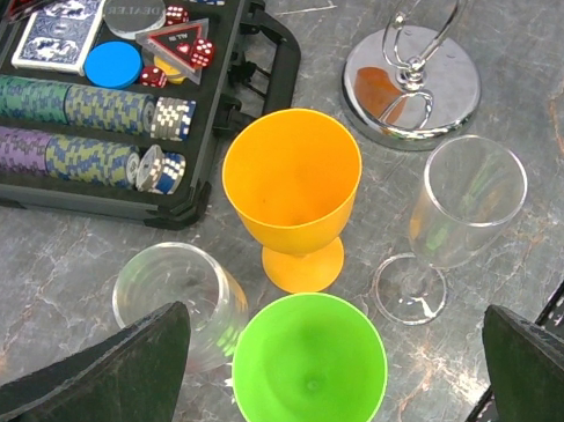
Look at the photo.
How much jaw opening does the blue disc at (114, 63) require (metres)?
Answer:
0.051 metres
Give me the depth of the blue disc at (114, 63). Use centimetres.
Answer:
45.1 centimetres
